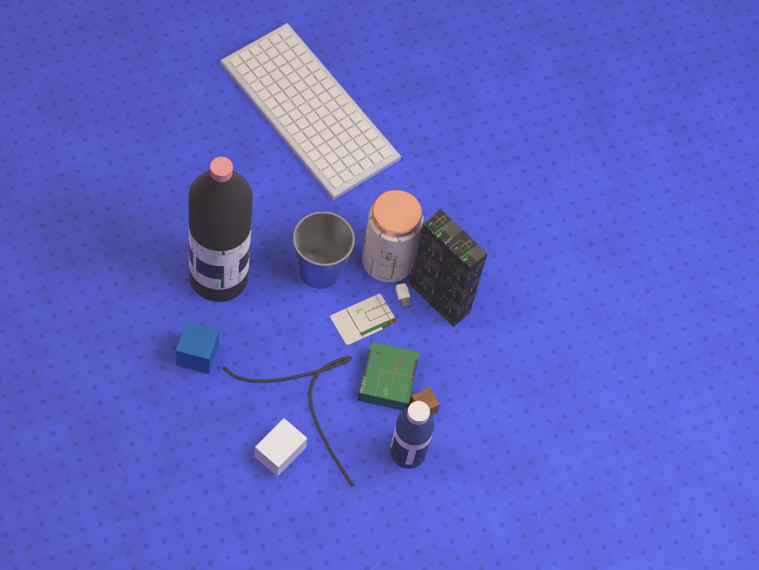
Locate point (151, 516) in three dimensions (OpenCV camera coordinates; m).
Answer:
(-0.316, 0.320, 2.563)

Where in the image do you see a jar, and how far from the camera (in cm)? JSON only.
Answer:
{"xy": [392, 236], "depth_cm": 264.4}

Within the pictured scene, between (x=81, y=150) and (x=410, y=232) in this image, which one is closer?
(x=410, y=232)

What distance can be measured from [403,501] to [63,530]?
47.4 centimetres

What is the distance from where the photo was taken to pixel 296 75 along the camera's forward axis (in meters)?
2.905

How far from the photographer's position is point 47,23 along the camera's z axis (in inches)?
115.33

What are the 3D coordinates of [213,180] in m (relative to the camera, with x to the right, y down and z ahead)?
(-0.222, -0.141, 2.482)

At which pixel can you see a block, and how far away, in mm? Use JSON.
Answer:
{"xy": [281, 446], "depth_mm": 2591}

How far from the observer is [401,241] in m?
2.652

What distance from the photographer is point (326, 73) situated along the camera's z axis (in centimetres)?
291.6

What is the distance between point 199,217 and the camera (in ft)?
8.284

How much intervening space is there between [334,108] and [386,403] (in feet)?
1.648

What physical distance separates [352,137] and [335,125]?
0.107ft

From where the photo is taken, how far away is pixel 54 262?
2.733m

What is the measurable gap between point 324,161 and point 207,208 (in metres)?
0.367

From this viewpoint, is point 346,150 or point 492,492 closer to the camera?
point 492,492

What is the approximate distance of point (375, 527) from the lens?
2585 mm

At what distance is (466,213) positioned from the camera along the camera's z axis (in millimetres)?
2835
